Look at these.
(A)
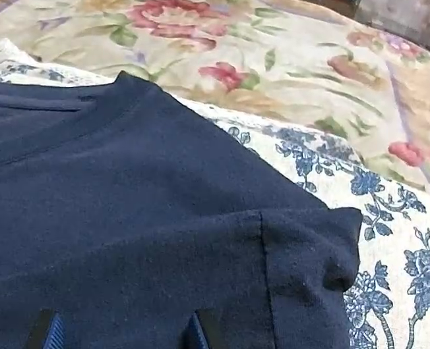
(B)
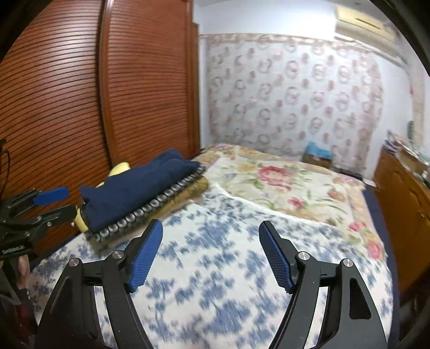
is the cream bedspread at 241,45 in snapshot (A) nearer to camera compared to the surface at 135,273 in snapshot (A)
no
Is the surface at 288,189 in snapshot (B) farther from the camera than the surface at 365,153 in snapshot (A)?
yes
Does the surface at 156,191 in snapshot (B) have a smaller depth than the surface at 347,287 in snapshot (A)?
no
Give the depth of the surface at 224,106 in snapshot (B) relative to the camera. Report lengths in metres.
approx. 1.999 m
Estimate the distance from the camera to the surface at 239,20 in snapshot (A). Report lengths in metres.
approx. 1.013 m
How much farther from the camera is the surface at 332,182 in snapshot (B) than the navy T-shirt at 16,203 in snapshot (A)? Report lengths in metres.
0.810 m
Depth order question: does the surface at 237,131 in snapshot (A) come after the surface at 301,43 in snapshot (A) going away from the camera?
no
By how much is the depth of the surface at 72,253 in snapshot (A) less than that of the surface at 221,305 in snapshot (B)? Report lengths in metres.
0.054 m
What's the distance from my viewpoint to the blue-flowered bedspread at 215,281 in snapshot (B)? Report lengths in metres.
approx. 0.223 m
